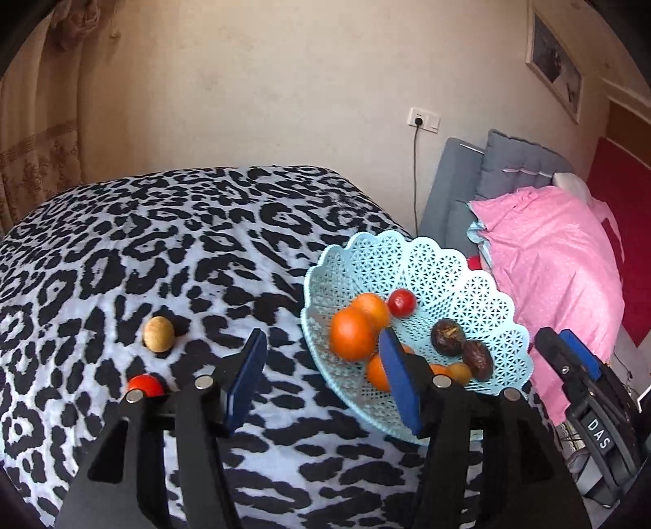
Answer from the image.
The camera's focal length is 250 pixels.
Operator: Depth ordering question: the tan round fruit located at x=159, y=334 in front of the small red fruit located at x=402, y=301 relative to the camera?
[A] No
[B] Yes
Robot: [B]
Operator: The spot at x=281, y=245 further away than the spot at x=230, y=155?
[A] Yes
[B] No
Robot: [B]
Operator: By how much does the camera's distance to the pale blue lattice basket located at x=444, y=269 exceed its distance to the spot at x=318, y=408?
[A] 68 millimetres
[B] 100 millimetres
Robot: [B]
